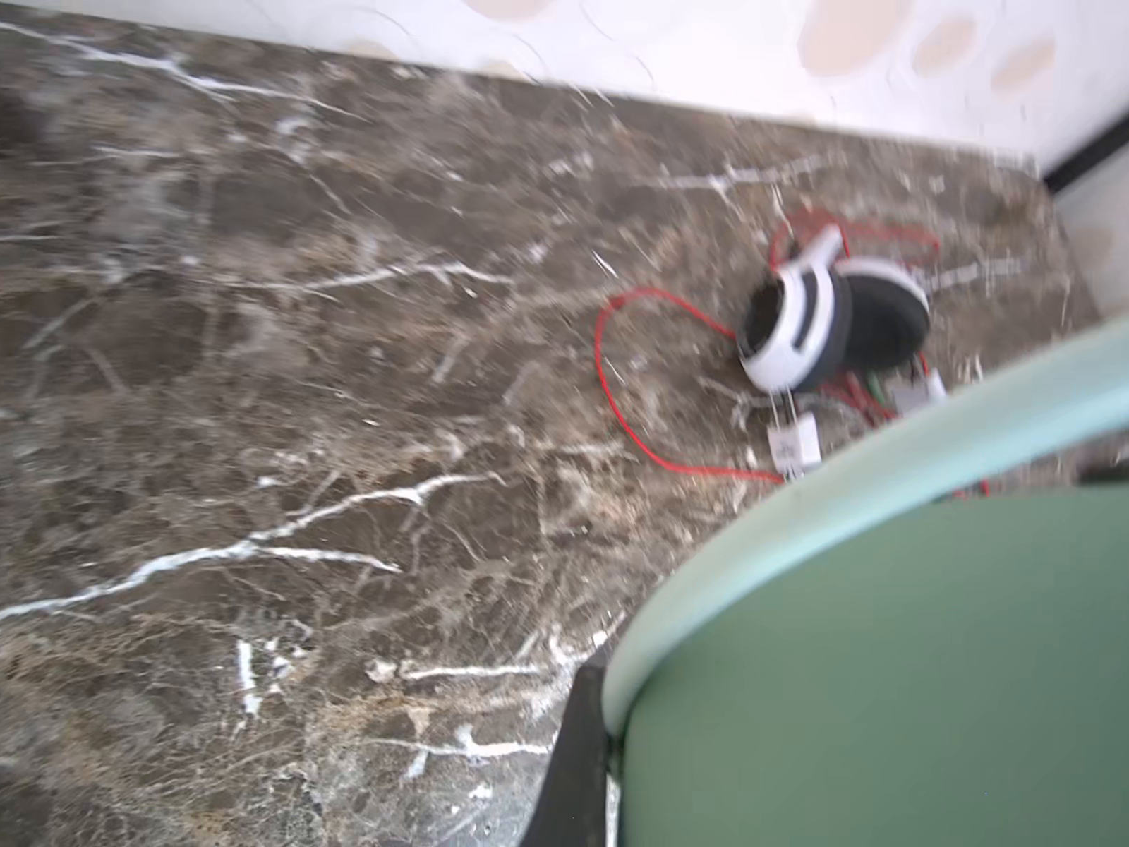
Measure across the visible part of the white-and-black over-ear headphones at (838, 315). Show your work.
True size ≈ 14.2 cm
Edge pixels: (755, 384), (900, 265)
Size in the image = √((900 − 755)² + (384 − 265)²) = 188 px
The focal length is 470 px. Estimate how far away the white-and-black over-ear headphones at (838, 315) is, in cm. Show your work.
Depth = focal length × true size / size in the image = 470 × 14.2 / 188 = 35.5 cm
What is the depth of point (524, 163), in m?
0.429
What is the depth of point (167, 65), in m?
0.370
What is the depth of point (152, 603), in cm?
27.5
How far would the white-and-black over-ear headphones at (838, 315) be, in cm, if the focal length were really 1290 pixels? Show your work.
Depth = focal length × true size / size in the image = 1290 × 14.2 / 188 = 97.4 cm
